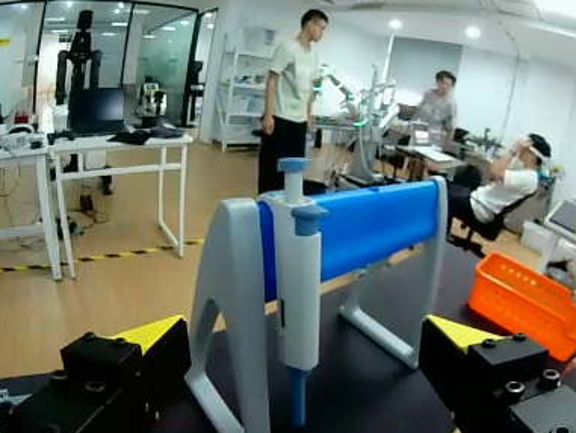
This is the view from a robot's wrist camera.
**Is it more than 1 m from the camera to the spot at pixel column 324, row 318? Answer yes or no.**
No

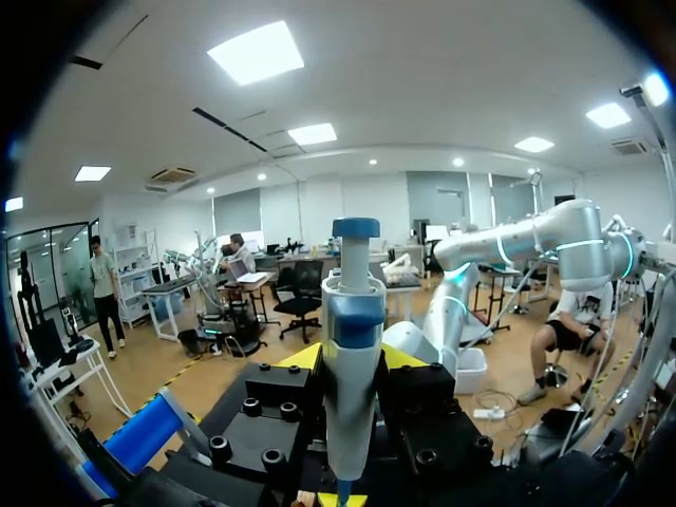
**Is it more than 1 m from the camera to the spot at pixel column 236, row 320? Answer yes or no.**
Yes

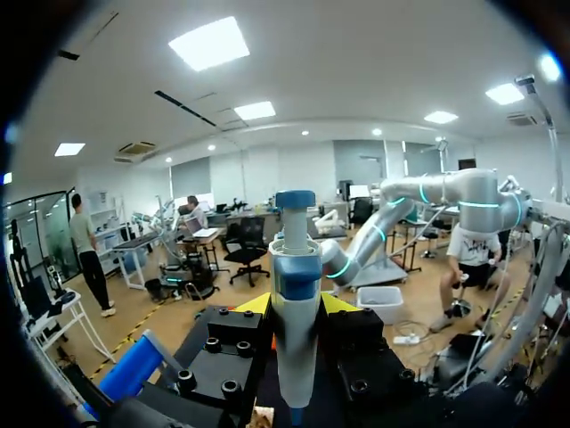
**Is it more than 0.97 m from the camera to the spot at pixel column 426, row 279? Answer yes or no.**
Yes

